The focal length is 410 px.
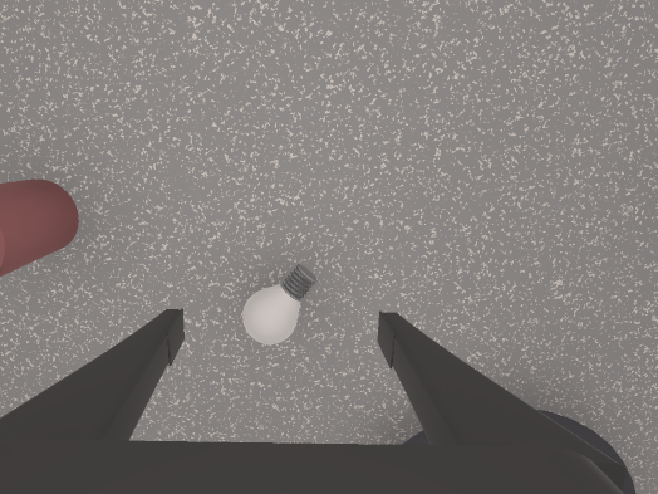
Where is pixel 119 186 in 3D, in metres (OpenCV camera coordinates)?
(-0.096, -0.027, 0.175)

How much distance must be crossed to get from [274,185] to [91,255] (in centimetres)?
9.3

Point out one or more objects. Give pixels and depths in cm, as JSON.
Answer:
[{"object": "bulb", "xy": [276, 307], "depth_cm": 17.4}]

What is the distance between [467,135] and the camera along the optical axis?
18.8 cm

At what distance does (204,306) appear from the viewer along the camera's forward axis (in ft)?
0.63

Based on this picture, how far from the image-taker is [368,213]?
19.1 cm

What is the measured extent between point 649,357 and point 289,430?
0.602 ft

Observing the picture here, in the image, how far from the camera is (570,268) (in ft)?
0.69

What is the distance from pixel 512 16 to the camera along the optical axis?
178 mm

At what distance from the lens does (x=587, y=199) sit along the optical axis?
201 mm

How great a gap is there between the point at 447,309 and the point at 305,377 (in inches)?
3.05

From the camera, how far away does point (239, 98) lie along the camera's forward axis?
0.565ft

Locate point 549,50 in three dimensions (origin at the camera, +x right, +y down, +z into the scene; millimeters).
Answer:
(91, -83, 183)

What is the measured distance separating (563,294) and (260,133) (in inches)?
6.40

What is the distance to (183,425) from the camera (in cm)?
20.7
